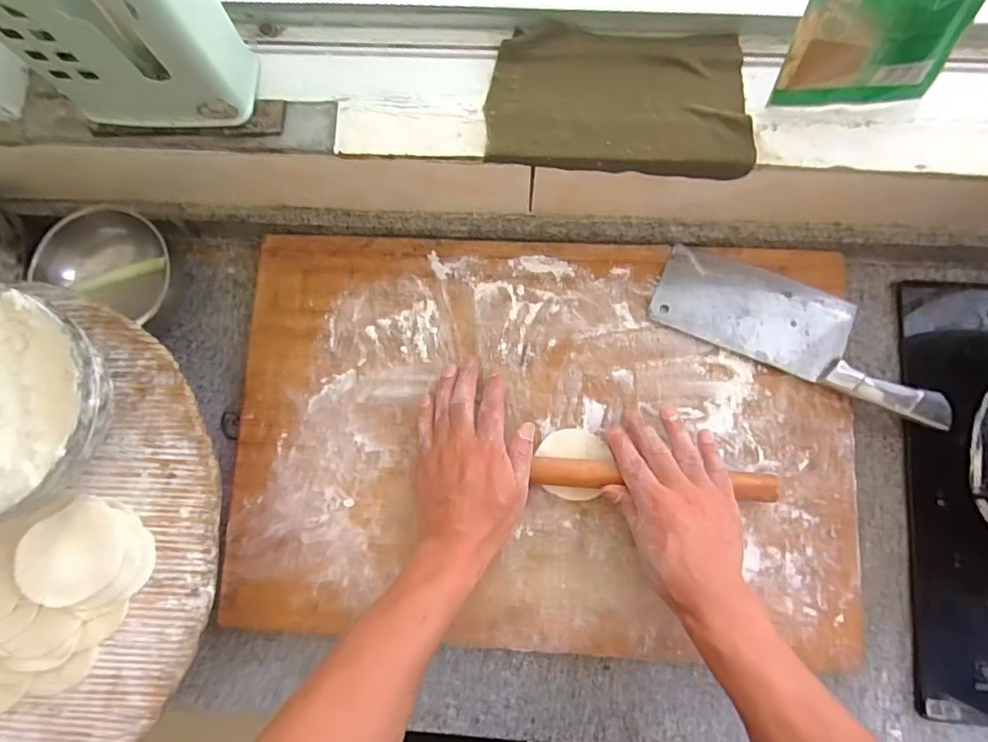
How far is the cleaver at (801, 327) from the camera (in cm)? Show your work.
Opposite edges: (652, 294), (952, 409)
True size ≈ 30.5 cm
Size in the image = √((952 − 652)² + (409 − 294)²) = 321 px
Focal length ≈ 550 px
Distance from the camera = focal length × true size / size in the image = 550 × 30.5 / 321 = 52.3 cm
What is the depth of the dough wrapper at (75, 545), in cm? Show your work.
Opposite edges: (14, 552), (124, 552)
True size ≈ 8.4 cm
Size in the image = 124 − 14 = 110 px
Distance from the camera = focal length × true size / size in the image = 550 × 8.4 / 110 = 42.0 cm
